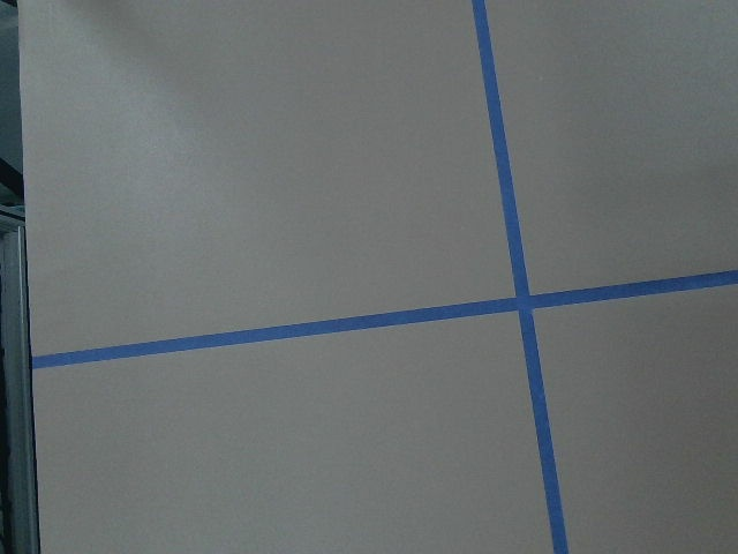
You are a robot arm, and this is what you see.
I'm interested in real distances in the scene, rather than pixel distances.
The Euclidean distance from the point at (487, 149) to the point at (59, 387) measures 0.39 metres.
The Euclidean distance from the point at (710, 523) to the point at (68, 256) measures 0.53 metres.
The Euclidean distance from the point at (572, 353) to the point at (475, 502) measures 0.13 metres.
